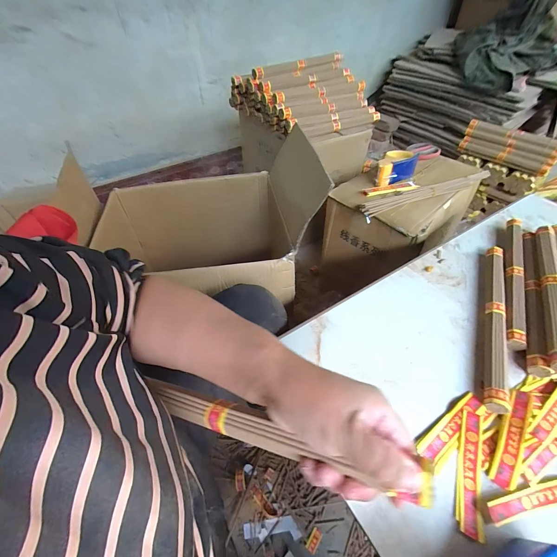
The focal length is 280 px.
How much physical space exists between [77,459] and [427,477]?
0.197 meters

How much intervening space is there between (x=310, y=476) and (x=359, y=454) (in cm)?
4.9

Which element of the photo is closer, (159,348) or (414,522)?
(159,348)

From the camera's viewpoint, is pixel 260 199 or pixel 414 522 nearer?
pixel 414 522

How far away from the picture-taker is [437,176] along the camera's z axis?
0.828 metres

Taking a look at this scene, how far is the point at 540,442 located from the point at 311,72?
106.0 cm

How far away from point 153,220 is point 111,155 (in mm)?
634

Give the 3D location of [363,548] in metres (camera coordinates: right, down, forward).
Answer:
(0.178, 0.566, 0.580)

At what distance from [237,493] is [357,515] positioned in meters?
0.458

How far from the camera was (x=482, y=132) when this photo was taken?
106.8cm

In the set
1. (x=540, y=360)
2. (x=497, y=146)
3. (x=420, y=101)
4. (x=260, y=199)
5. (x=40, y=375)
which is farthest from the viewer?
(x=420, y=101)

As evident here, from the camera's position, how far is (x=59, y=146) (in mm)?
1061

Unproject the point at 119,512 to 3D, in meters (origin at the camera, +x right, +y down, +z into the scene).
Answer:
(-0.089, 0.131, 0.155)

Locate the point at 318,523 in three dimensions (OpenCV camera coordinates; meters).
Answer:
(0.087, 0.539, 0.608)

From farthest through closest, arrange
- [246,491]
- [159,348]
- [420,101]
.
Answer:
[420,101] > [246,491] > [159,348]

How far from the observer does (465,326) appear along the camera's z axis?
1.440 ft

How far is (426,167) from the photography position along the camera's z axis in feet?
2.722

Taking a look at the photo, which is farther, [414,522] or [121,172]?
[121,172]

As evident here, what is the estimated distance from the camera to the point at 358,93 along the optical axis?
94.2 cm

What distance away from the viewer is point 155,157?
1.240 m

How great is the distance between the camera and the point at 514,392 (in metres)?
0.360

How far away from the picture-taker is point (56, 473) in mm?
141

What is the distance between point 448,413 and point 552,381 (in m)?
0.157
